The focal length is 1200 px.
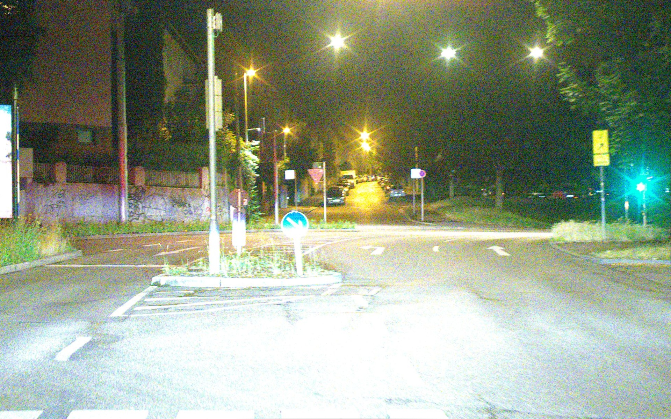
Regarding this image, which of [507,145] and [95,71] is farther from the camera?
[507,145]

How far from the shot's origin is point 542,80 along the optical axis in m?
71.8

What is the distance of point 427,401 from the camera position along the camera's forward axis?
8595 mm

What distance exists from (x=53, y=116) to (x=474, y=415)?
140 ft

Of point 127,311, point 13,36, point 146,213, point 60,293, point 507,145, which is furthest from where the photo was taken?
point 507,145

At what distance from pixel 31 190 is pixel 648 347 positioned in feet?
119

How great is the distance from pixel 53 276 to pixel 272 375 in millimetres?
11487

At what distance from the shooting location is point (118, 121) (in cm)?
5238

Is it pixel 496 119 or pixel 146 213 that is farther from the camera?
pixel 496 119

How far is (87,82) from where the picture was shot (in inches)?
2013

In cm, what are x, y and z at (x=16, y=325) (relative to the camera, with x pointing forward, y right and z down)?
(1320, -349, 132)

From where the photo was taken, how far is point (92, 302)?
624 inches

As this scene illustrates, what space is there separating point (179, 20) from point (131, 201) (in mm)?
19650

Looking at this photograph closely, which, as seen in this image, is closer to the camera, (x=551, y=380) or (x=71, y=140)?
(x=551, y=380)

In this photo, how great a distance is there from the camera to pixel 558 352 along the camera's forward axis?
11.1 m

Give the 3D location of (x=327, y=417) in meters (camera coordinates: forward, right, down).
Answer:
(7.90, -0.03, 1.39)

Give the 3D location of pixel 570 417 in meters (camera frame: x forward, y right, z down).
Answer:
(8.01, 1.59, 1.41)

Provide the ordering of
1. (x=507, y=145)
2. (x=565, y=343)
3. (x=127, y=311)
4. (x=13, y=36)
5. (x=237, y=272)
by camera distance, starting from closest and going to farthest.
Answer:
1. (x=565, y=343)
2. (x=127, y=311)
3. (x=237, y=272)
4. (x=13, y=36)
5. (x=507, y=145)

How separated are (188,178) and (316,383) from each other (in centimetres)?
4226

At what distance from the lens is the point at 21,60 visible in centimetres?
2956

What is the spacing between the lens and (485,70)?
7387 cm

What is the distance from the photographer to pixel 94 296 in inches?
663

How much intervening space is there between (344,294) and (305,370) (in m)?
7.03
